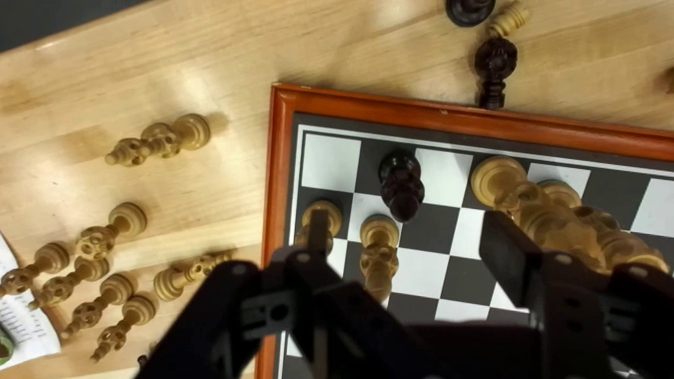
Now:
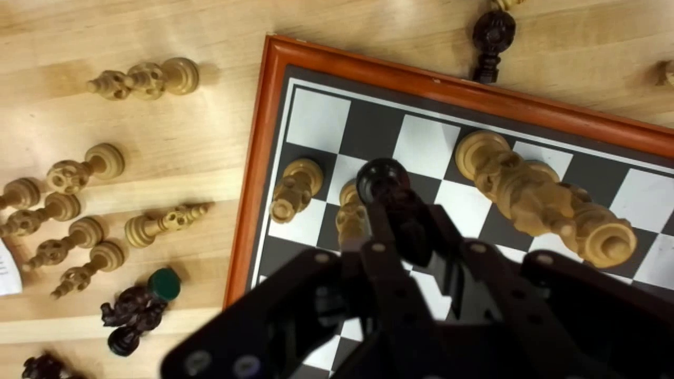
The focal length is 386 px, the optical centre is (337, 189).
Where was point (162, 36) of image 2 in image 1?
[170, 95]
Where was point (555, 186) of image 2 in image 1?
[578, 223]
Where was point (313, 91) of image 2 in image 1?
[323, 135]
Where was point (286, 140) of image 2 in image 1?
[301, 184]
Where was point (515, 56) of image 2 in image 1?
[519, 78]
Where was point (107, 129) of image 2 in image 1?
[127, 188]
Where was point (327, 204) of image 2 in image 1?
[348, 242]
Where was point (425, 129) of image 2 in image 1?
[438, 160]
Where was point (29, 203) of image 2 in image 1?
[59, 267]
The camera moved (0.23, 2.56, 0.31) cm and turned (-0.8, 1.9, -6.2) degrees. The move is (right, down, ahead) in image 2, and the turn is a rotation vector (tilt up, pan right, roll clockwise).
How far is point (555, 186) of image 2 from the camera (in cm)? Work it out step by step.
In image 1: (578, 223)
Lens distortion: small
Corrected for the turn = (578, 223) rotated by (0.8, -1.9, 6.2) degrees = (556, 242)
Parallax in y = 242 - 186 = 56 px
Pixels from centre = 242 - 189 = 53 px
Depth = (focal length · move down - pixels from centre · move ahead) / parallax = (386 · 2.56 - 53 · 0.31) / 56 = (988.16 - 16.43) / 56 = 971.73 / 56 = 17.4 cm
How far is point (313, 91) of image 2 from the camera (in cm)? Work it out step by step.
In image 1: (323, 135)
Lens distortion: small
Corrected for the turn = (323, 135) rotated by (0.8, -1.9, 6.2) degrees = (316, 128)
Parallax in y = 128 - 91 = 37 px
Pixels from centre = 128 - 189 = -61 px
Depth = (focal length · move down - pixels from centre · move ahead) / parallax = (386 · 2.56 - (-61) · 0.31) / 37 = (988.16 - (-18.91)) / 37 = 1007.07 / 37 = 27.2 cm
